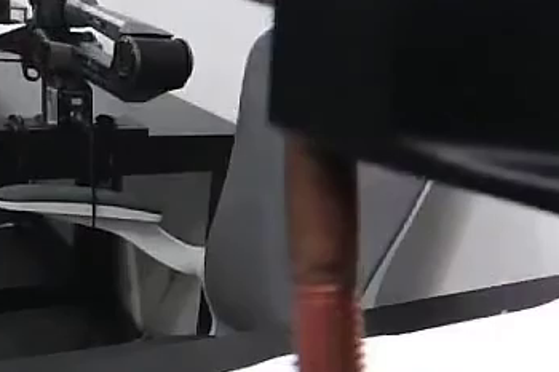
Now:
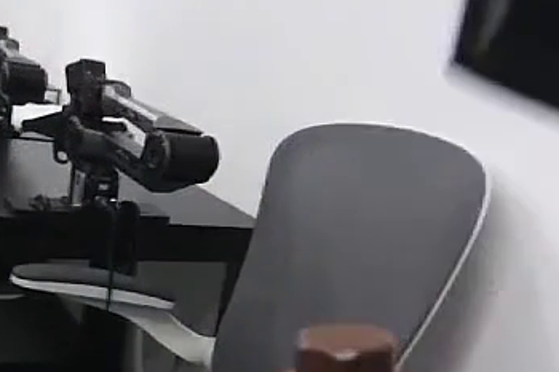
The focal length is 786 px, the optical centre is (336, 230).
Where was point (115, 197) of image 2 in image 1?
[90, 111]
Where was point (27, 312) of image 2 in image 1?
[17, 239]
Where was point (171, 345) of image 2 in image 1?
[162, 257]
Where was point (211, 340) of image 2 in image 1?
[201, 249]
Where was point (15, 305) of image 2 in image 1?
[3, 233]
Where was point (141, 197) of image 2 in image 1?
[117, 109]
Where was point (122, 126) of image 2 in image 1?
[90, 36]
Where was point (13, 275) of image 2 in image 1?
out of view
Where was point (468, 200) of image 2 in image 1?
hidden
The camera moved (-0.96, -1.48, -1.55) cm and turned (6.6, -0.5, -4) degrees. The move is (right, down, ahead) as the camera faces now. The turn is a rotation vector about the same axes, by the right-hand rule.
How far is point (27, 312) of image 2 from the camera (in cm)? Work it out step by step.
Match in image 1: (17, 239)
Lens distortion: small
Without the rotation = (17, 239) rotated by (-6.6, 0.5, 4) degrees = (20, 308)
Disparity in x = 20 − 27 = -7 px, too small to triangulate
Depth by eye ≈ 246.9 cm
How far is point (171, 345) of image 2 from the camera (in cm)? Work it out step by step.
Match in image 1: (162, 257)
Lens distortion: small
Without the rotation = (162, 257) rotated by (-6.6, 0.5, 4) degrees = (163, 336)
Disparity in y = 336 − 345 = -9 px, too small to triangulate
Depth by eye ≈ 133.5 cm
